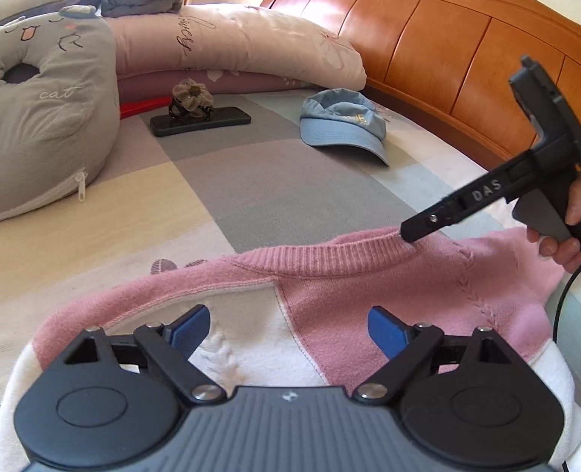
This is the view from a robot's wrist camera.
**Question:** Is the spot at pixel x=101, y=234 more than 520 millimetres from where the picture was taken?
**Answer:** No

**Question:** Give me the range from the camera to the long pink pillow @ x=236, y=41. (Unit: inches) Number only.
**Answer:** 18.3

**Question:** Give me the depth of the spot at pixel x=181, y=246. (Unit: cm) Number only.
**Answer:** 22.3

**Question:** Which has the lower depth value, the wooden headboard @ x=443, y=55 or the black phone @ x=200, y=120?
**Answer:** black phone

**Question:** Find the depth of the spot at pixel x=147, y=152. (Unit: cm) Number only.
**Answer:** 32.4

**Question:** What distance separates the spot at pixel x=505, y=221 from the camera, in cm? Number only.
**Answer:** 40.2

